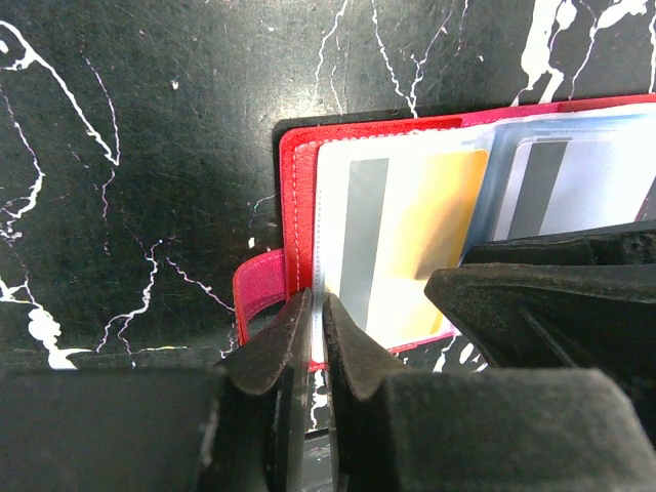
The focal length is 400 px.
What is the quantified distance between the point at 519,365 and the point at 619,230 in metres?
0.051

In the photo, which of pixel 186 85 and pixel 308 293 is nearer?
pixel 186 85

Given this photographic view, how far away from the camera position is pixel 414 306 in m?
0.164

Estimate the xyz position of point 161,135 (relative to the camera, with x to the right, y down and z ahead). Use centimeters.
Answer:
(-4.3, -3.0, 10.8)

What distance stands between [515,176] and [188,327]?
12.8 cm

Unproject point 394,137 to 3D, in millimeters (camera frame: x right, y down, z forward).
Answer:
(23, -34, 123)

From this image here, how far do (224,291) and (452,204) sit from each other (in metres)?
0.085

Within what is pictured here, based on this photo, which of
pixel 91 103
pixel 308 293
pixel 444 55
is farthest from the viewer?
pixel 308 293

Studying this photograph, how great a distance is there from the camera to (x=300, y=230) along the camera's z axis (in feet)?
0.431

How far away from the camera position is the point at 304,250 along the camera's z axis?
5.35 inches

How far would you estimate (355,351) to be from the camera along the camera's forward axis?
3.51 inches

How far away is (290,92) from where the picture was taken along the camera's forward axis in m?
0.112

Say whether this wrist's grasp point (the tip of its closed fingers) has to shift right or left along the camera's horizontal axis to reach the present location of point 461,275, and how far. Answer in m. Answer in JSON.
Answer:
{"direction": "right", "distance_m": 0.048}

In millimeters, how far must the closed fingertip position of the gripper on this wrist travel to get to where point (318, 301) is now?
2

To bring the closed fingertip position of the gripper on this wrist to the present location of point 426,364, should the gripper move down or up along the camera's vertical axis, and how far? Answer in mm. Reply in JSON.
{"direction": "down", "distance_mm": 39}

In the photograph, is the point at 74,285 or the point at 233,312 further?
the point at 233,312

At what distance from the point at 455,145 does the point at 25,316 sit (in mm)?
146

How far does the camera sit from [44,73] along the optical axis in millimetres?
93

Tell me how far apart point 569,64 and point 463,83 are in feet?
0.136

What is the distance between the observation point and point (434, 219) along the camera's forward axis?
143mm

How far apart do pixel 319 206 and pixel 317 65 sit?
4.1cm

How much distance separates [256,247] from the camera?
0.135 m

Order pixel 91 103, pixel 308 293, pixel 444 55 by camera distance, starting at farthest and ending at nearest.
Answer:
pixel 308 293
pixel 444 55
pixel 91 103

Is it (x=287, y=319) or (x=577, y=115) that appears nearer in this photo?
(x=287, y=319)

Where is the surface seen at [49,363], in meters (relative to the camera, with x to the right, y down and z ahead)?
(-0.091, 0.039, 0.134)

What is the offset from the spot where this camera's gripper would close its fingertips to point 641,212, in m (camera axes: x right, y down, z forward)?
(0.139, -0.034, 0.021)

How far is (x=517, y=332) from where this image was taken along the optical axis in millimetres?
121
